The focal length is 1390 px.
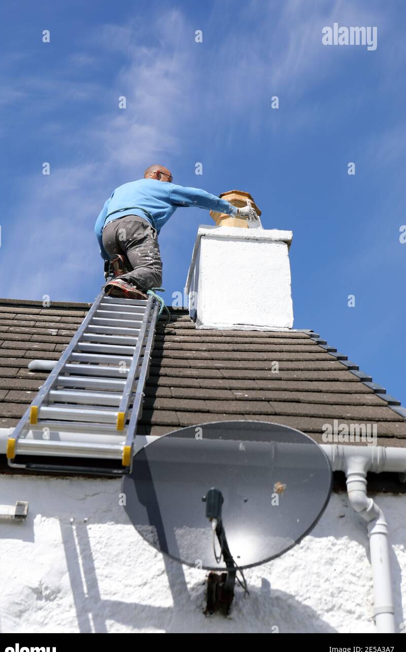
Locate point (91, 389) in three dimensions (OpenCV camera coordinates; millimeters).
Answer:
(-679, 384, 8444)

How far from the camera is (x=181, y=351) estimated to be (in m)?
10.2

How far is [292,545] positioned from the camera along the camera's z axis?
235 inches

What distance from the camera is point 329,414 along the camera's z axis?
320 inches

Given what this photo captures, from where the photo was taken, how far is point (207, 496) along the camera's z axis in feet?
20.5

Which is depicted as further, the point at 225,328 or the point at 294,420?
the point at 225,328

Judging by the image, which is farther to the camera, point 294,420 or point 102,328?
point 102,328

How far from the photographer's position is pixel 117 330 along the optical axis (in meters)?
9.51

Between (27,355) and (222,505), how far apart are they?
11.9 ft

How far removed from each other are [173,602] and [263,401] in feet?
7.19

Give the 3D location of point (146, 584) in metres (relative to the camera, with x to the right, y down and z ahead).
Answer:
(-0.27, 1.24, 6.65)

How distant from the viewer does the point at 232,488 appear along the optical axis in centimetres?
677

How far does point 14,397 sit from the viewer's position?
26.9 feet

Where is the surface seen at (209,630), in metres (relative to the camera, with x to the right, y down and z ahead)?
(0.03, 1.41, 6.44)

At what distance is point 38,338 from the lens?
10.5m

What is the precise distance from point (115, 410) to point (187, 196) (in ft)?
18.8

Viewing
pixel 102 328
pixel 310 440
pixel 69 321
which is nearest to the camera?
pixel 310 440

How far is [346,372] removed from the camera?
985cm

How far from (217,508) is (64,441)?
1.01m

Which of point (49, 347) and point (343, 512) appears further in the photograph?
point (49, 347)

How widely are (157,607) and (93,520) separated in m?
0.65

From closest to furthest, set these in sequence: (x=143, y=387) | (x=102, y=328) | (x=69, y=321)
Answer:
(x=143, y=387) < (x=102, y=328) < (x=69, y=321)

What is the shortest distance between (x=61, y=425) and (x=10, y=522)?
0.65 m
